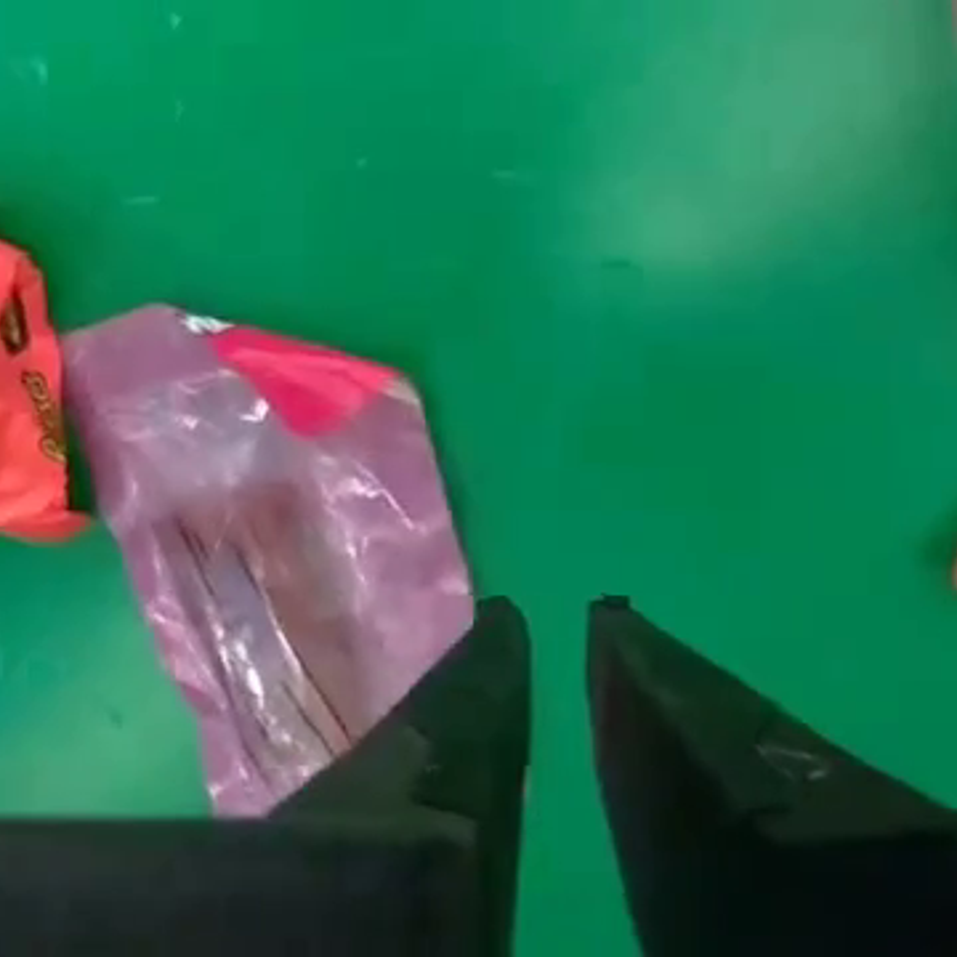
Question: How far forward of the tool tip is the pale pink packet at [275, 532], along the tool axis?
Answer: about 0.058 metres

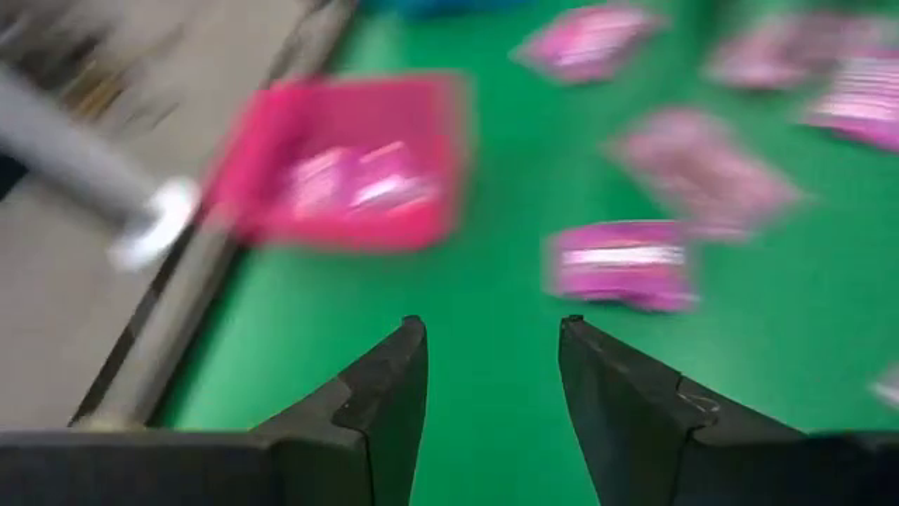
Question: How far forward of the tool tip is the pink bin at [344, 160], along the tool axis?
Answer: about 0.319 metres

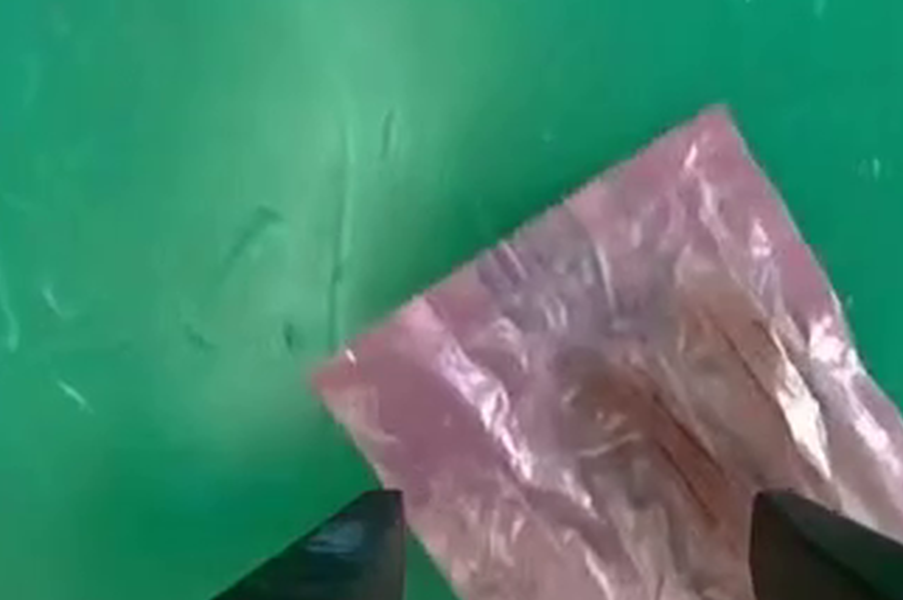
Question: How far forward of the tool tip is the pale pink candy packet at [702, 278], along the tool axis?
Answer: about 0.020 metres

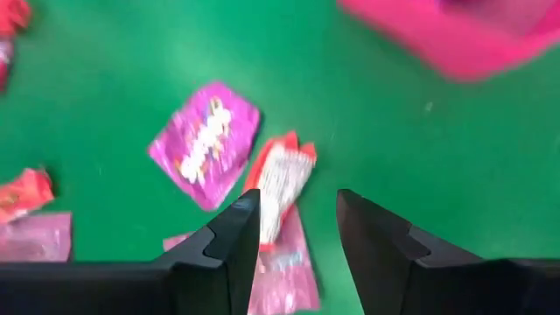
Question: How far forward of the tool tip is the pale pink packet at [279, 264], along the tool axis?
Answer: about 0.051 metres

